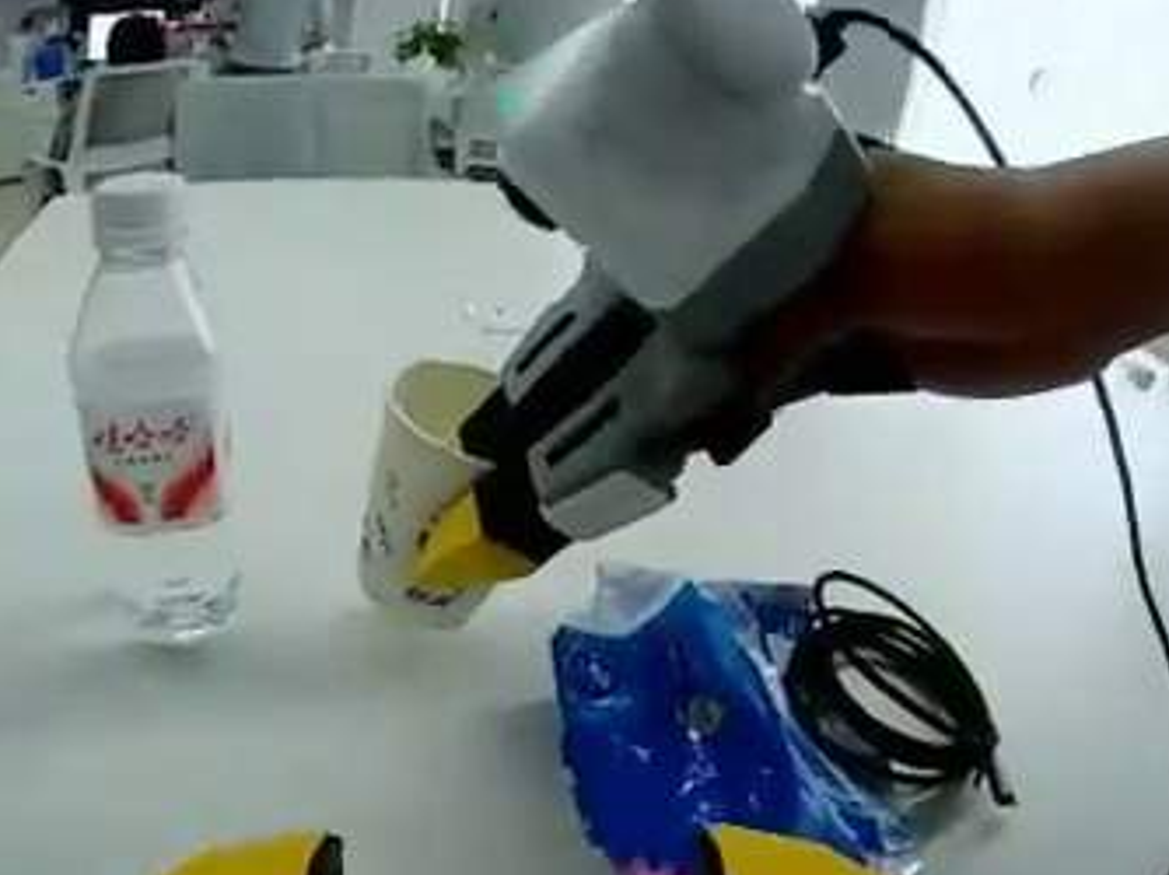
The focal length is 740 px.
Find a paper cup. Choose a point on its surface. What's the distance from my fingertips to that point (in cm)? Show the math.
Where the fingertips would meet: at (505, 801), depth ≈ 12.4 cm
Paper cup: at (421, 470), depth ≈ 22.8 cm
Forward = object depth - fingertip depth = 22.8 - 12.4 = 10.4 cm
Right of the fingertips ≈ -2.8 cm
Down from the fingertips ≈ -6.5 cm
Straight-line distance = √(forward² + right² + down²) = √(10.4² + (-2.8)² + (-6.5)²) = 12.6 cm
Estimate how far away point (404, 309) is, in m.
0.590
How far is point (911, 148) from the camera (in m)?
2.482
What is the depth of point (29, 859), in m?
0.182
